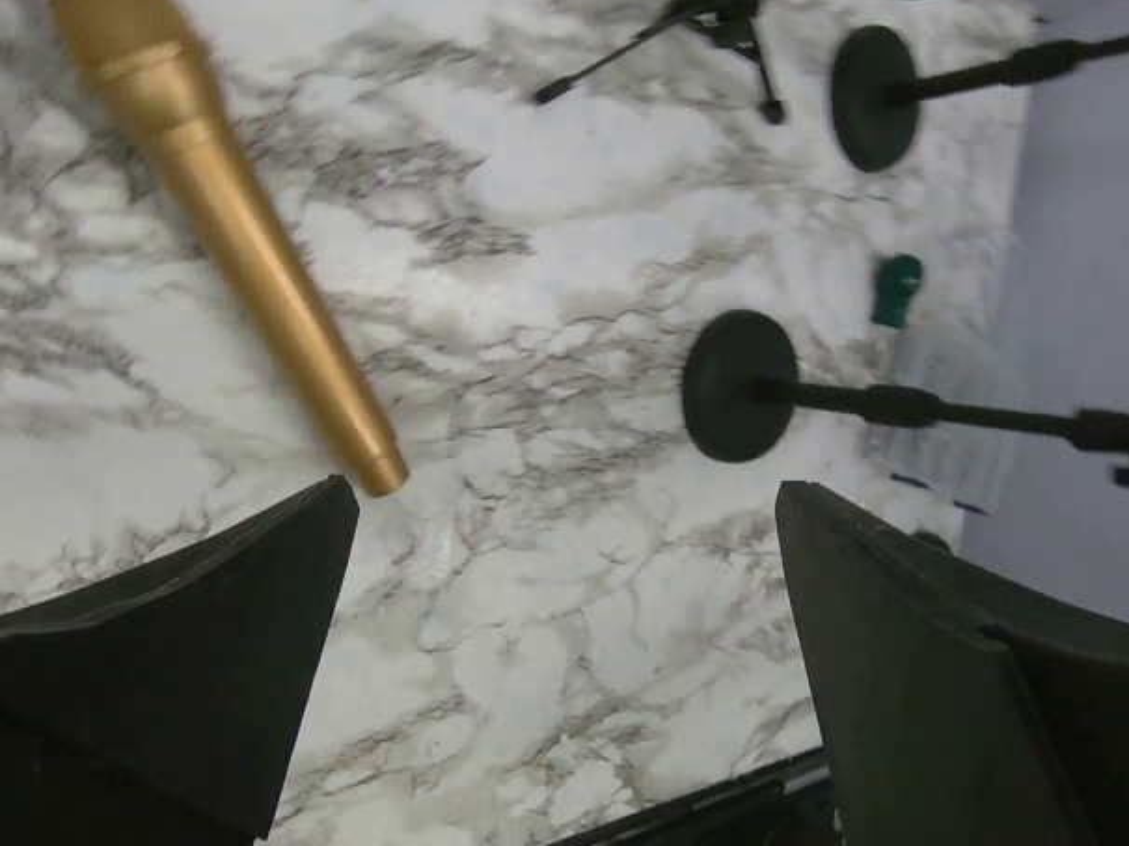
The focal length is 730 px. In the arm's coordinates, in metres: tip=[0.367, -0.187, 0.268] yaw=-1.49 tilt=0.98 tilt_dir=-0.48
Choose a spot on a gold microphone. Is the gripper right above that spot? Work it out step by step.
Gold microphone: at (135, 45)
Where the gripper would land: (267, 409)
Offset right in the picture ≈ -0.051 m
Offset up in the picture ≈ 0.137 m
Picture right, in the arm's axes = (cos(yaw), sin(yaw)) = (cos(-1.49), sin(-1.49)) = (0.081, -0.997)
Picture up, in the arm's axes = (-sin(yaw), cos(yaw)) = (0.997, 0.081)
Move = offset right * picture right + offset up * picture up = -0.051 * (0.081, -0.997) + 0.137 * (0.997, 0.081) = (0.132, 0.062) m
Goal = tip + move = (0.367, -0.187) + (0.132, 0.062) = (0.499, -0.125) m
Distance to move = sqrt(0.132^2 + 0.062^2) = 0.146 m
Lined up (within 0.02 m)? 0.146 >= 0.02, so no
